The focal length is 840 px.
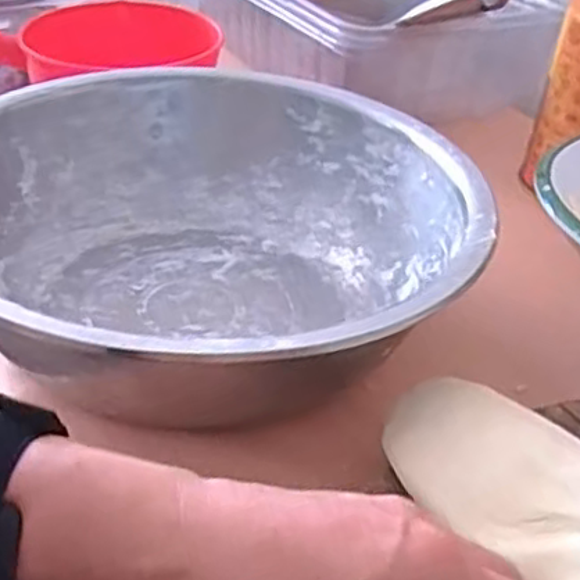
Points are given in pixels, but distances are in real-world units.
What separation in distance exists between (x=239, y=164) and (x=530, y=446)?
0.34m

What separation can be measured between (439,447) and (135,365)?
0.15 metres

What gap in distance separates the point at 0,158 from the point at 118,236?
106 mm

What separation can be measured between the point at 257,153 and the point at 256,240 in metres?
0.07

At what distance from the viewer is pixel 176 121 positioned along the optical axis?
0.65 metres

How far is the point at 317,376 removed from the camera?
0.44 m

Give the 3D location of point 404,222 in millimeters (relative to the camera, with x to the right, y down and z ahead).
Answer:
(75, -47, 578)

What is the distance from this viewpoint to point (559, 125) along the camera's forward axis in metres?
0.70

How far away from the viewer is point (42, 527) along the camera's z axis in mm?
252

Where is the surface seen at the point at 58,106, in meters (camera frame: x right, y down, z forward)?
(-0.175, -0.139, 0.609)

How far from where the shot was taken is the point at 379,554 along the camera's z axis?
0.848 ft

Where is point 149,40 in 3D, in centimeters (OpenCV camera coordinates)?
(-13.8, -24.3, 79.1)

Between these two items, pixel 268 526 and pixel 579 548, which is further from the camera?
pixel 579 548

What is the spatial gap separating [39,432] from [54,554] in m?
0.04

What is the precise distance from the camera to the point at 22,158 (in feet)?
1.91

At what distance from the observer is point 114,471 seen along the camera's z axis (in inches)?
10.34

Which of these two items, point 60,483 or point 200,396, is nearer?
point 60,483

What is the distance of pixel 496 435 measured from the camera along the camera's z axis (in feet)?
1.30

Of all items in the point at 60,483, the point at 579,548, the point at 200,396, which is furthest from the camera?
the point at 200,396

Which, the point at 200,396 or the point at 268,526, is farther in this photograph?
the point at 200,396

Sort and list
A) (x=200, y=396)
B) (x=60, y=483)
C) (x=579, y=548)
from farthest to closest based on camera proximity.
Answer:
1. (x=200, y=396)
2. (x=579, y=548)
3. (x=60, y=483)

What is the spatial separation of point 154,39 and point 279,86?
0.728 ft

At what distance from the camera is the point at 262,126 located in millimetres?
642
